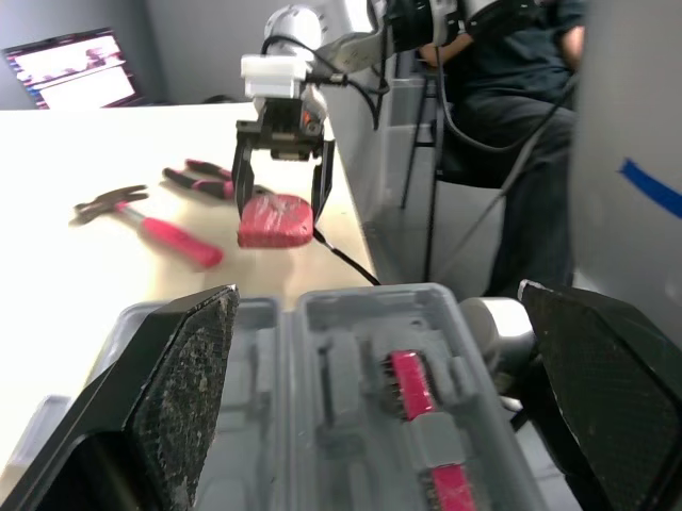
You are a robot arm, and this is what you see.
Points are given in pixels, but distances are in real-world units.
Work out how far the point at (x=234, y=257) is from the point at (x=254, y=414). 168 millimeters
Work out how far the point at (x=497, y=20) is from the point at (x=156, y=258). 349 millimeters
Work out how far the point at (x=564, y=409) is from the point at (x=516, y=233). 851 millimeters
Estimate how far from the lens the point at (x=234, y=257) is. 371 millimeters
